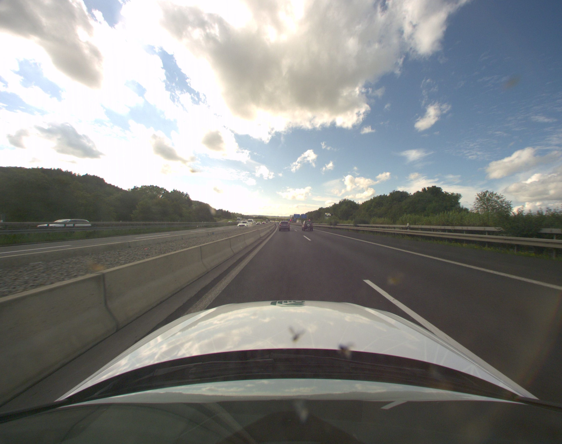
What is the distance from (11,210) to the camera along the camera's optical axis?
1301 inches

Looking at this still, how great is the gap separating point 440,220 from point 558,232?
6.17 metres

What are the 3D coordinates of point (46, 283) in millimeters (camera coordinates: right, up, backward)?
(-3494, -900, -3083)

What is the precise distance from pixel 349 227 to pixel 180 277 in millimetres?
30520

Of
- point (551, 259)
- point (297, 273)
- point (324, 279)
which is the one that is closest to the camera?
point (324, 279)

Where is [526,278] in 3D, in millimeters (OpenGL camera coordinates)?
(6060, -1425, -5263)

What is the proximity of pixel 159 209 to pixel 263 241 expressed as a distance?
64598 mm

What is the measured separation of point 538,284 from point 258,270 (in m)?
6.90

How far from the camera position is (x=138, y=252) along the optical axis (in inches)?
238

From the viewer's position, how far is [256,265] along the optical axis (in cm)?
744

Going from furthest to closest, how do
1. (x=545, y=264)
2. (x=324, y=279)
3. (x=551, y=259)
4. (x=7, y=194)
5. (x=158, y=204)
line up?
(x=158, y=204)
(x=7, y=194)
(x=551, y=259)
(x=545, y=264)
(x=324, y=279)

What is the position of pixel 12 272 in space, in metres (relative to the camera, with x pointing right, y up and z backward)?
(-4.63, -0.87, -3.57)

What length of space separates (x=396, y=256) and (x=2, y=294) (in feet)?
34.0

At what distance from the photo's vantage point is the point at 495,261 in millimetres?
7462

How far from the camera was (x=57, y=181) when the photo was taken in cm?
3839

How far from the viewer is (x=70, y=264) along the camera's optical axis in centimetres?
425

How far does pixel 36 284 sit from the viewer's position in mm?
2998

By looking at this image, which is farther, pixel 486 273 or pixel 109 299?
pixel 486 273

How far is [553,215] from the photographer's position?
8.47 metres

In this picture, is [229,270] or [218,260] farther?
[218,260]

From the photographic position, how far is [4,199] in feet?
106

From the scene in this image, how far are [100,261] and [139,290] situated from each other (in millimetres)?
1824

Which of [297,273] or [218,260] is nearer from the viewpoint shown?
[297,273]
